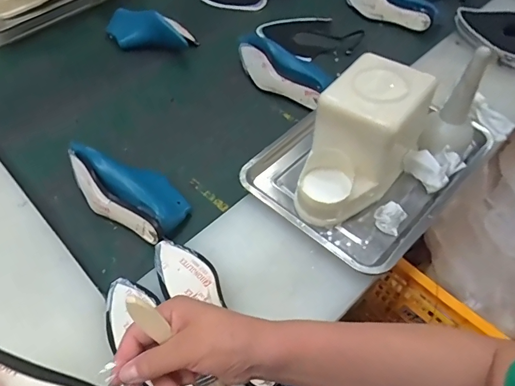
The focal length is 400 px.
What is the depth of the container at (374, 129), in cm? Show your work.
Edge pixels: (386, 57), (324, 227)
Real size ≈ 28.6 cm
Apparent size = √((386 − 324)² + (227 − 57)²) = 181 px
Distance from the camera = focal length × real size ÷ apparent size = 400 × 28.6 ÷ 181 = 63.2 cm
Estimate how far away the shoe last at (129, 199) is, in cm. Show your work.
Edge pixels: (68, 149), (187, 215)
Real size ≈ 24.8 cm
Apparent size = √((187 − 68)² + (215 − 149)²) = 136 px
Distance from the camera = focal length × real size ÷ apparent size = 400 × 24.8 ÷ 136 = 72.9 cm
